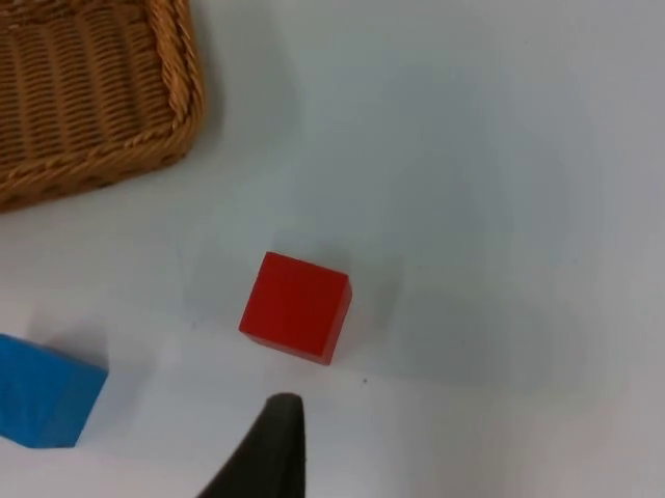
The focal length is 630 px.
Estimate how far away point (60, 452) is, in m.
0.381
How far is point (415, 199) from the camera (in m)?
0.411
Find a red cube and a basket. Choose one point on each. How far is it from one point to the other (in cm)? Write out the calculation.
Red cube: at (296, 306), depth ≈ 34.5 cm
Basket: at (157, 136), depth ≈ 36.0 cm
Gap across the image ≈ 12.4 cm
Depth gap = 36.0 − 34.5 = 1.5 cm
Straight-line distance = √(gap across the image² + depth gap²) = √(12.4² + 1.5²) = 12.5 cm
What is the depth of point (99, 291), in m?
0.409
